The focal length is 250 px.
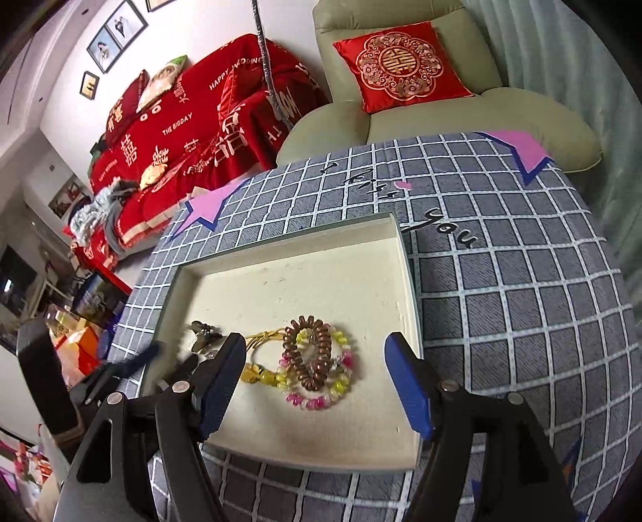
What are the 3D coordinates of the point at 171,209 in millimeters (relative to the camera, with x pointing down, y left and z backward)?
(-333, 728, -1082)

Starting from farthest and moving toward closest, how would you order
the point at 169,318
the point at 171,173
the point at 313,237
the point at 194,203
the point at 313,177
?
the point at 171,173, the point at 194,203, the point at 313,177, the point at 169,318, the point at 313,237

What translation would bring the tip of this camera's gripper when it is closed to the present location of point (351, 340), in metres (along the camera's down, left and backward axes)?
(0.019, -0.030, -0.070)

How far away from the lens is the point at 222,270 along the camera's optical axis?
313 mm

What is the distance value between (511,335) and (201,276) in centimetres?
36.9

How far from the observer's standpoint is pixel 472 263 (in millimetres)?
193

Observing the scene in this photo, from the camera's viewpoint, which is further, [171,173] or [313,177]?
[171,173]

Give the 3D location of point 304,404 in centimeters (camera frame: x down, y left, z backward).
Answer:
(10.3, 0.8, -17.6)

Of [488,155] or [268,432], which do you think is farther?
[488,155]

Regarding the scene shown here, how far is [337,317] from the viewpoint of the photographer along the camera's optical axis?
217 millimetres

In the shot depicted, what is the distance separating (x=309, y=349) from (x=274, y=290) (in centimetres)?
8.6

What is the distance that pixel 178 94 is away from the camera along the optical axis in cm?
109.4

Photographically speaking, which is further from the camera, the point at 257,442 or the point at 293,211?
the point at 293,211

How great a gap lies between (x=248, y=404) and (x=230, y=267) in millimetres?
173

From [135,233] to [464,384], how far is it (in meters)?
1.73

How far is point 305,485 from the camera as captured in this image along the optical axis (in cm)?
14.1

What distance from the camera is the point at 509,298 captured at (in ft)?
0.53

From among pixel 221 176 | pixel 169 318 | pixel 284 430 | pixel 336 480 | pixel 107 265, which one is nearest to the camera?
pixel 336 480

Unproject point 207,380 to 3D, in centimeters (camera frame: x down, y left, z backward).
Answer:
(3.9, 4.0, -8.0)

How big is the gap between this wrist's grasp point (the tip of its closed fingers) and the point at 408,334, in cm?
9.2

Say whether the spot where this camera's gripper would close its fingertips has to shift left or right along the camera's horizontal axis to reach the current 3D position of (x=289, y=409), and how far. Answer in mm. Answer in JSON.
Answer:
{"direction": "left", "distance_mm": 22}

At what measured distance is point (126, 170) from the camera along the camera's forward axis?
5.118 feet

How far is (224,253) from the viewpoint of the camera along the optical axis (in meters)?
0.29

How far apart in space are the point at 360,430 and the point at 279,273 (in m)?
0.18

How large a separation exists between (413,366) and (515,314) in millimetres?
142

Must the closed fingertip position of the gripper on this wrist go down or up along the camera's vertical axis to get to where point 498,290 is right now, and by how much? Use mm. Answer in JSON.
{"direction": "up", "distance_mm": 23}

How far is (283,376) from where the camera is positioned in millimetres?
194
